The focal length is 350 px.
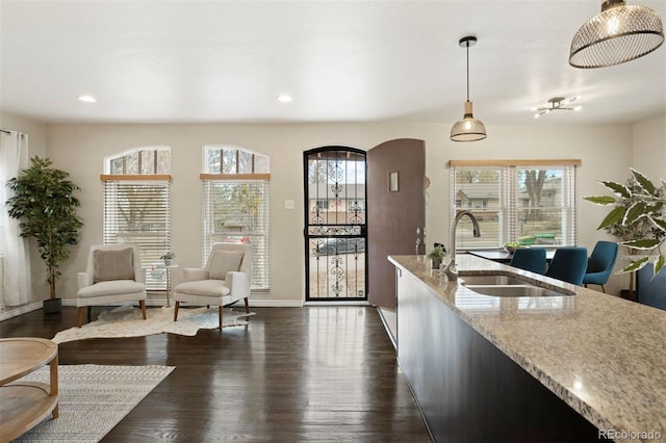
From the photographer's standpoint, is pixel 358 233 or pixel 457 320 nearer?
pixel 457 320

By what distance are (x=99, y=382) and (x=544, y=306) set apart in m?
3.03

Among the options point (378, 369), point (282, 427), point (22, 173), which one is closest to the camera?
point (282, 427)

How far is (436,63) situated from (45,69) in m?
3.48

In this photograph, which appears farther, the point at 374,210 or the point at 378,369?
the point at 374,210

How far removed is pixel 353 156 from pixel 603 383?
15.3 ft

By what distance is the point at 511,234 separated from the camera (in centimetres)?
514

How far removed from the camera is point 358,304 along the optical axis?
5078mm

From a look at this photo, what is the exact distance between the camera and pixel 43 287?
494cm

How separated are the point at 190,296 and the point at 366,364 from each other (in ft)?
7.30

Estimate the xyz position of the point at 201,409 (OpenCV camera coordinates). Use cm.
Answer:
(-87, 123, 233)

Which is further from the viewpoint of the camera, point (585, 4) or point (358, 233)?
point (358, 233)

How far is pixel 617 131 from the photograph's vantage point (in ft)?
16.7

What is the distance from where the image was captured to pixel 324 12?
2318mm

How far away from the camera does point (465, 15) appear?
7.71ft

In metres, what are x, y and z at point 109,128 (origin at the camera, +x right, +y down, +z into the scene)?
(-3.19, -1.33, 5.05)

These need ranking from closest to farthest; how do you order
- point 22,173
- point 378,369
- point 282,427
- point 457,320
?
point 457,320, point 282,427, point 378,369, point 22,173

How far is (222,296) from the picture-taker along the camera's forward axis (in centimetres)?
397

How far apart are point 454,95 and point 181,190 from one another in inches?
150

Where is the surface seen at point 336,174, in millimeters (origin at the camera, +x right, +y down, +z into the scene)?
(53, -694, 5184)

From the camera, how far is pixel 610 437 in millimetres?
610

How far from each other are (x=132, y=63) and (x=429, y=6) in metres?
2.48

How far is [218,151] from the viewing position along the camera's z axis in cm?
522
